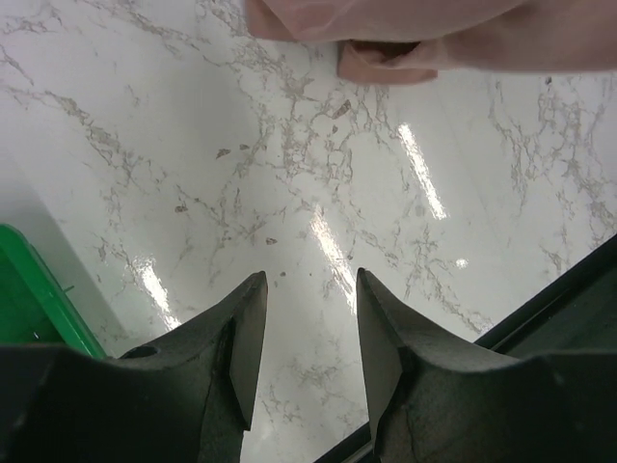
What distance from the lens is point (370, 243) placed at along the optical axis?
39.0cm

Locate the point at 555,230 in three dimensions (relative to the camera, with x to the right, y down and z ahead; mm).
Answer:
(305, -4, 472)

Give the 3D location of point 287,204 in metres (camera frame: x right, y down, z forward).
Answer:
(-0.025, -0.027, 0.362)

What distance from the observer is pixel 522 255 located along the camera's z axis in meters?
0.455

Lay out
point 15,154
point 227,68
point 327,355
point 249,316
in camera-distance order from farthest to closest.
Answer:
1. point 327,355
2. point 227,68
3. point 15,154
4. point 249,316

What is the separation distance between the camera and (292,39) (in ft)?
1.162

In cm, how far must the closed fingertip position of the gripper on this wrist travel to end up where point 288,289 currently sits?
21.9

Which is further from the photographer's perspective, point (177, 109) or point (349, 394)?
point (349, 394)

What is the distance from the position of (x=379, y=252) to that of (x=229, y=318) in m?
0.312

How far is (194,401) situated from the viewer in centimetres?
6.1

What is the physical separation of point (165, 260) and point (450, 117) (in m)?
0.333

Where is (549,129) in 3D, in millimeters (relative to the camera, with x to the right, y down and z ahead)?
(293, -128, 465)

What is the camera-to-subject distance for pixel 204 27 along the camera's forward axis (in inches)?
13.17

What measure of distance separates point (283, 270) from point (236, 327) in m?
0.271

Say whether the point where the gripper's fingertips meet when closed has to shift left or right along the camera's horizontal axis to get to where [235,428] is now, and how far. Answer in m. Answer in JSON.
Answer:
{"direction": "left", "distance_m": 0.018}

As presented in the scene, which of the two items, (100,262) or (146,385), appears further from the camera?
(100,262)

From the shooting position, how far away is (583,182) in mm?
485

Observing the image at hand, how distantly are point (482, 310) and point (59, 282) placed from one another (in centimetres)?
42.8

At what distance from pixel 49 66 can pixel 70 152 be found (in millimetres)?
70

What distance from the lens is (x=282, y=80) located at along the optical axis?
35.8cm

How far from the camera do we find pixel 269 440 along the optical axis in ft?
1.185

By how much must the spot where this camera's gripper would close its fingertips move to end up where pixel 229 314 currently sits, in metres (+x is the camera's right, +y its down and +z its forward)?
(-0.020, 0.003, -0.052)

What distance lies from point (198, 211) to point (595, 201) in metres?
0.500

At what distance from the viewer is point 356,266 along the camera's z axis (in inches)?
15.20

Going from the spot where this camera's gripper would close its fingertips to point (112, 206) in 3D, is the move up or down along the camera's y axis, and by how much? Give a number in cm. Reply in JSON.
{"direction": "up", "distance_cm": 4.0}

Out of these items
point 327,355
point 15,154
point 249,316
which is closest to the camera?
point 249,316
